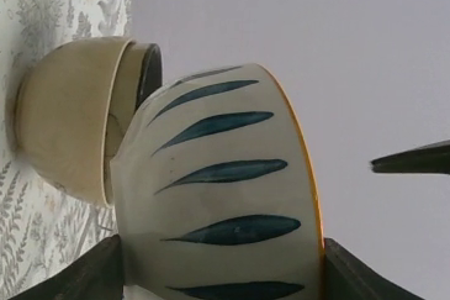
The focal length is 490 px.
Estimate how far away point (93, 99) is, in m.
0.27
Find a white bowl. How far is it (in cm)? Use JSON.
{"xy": [217, 212], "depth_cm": 12.7}
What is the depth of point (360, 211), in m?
0.75
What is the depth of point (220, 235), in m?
0.13
